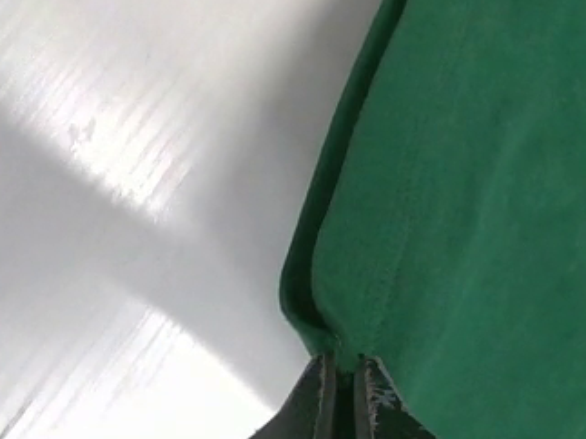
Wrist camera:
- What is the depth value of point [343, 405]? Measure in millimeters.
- 114 millimeters
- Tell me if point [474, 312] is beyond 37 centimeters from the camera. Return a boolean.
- false
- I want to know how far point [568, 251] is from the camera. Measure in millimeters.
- 233 millimeters
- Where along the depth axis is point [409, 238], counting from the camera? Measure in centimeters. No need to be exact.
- 21 centimeters
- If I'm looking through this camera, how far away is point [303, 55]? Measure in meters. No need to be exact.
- 0.20 meters
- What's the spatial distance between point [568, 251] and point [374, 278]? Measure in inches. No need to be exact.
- 3 inches
